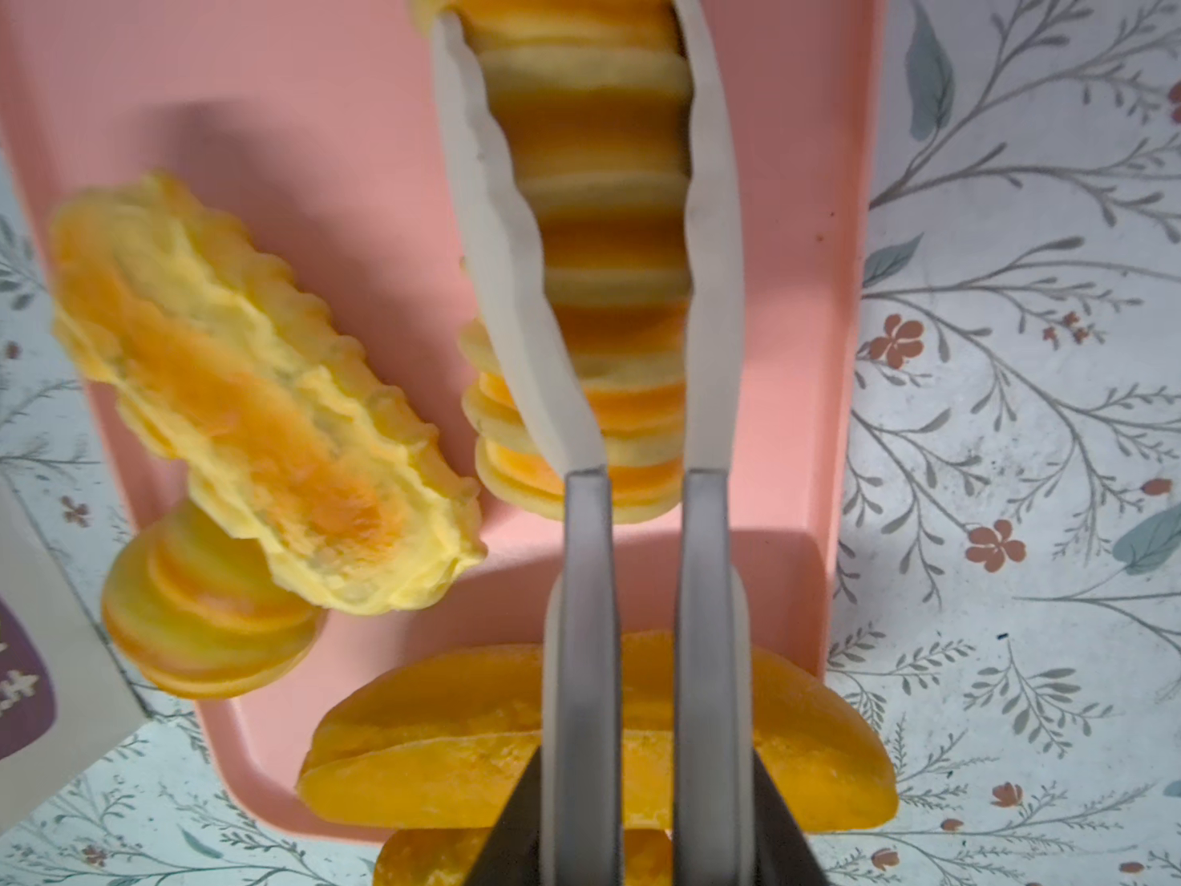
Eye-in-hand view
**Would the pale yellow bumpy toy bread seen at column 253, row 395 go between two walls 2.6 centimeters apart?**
No.

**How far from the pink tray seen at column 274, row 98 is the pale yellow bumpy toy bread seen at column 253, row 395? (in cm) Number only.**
8.9

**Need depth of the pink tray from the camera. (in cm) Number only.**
16.6

